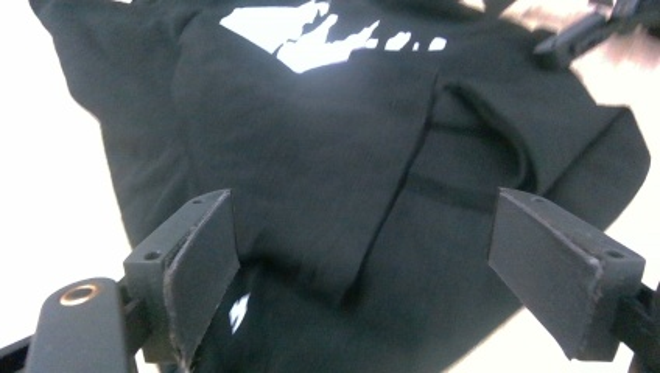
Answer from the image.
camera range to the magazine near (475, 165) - not visible
shirt pixel - (312, 140)
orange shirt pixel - can't see any orange shirt
greater camera distance (the spot at pixel (327, 291), the spot at pixel (131, 317)) - the spot at pixel (327, 291)
sensor-to-spot at pixel (607, 168) distance - 17.4 centimetres
